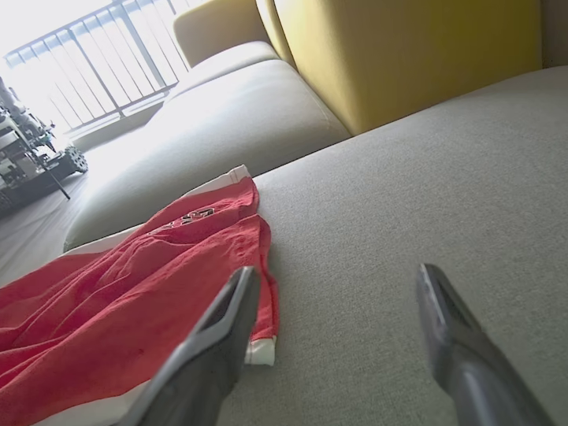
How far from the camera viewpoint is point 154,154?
85.1 centimetres

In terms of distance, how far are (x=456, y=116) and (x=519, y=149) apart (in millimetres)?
123

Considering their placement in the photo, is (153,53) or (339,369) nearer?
(339,369)

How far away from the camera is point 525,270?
20.2 centimetres

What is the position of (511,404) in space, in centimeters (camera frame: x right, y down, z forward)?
(3.9, 3.3, 6.2)

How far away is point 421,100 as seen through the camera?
564 millimetres

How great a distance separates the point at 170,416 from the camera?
0.07 m

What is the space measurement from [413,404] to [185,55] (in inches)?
100.06

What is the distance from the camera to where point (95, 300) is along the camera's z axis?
0.986 feet

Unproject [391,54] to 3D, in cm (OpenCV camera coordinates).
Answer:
(15.3, -22.4, 53.9)

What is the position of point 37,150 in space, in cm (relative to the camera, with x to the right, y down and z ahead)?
(-151.5, -39.1, 258.2)

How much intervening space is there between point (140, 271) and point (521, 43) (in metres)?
0.57

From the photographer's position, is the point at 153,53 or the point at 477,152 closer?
the point at 477,152

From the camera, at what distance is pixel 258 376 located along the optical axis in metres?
0.22

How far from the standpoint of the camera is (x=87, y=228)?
715 millimetres

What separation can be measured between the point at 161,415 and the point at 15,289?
377 mm

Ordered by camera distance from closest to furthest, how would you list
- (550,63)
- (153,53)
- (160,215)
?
(160,215) < (550,63) < (153,53)

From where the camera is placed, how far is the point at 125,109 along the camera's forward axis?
10.826ft

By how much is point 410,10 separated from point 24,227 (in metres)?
2.22

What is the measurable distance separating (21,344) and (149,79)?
321.9 centimetres

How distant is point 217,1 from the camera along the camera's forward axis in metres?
2.27

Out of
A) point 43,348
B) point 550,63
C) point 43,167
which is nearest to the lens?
point 43,348

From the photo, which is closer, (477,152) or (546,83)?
(477,152)
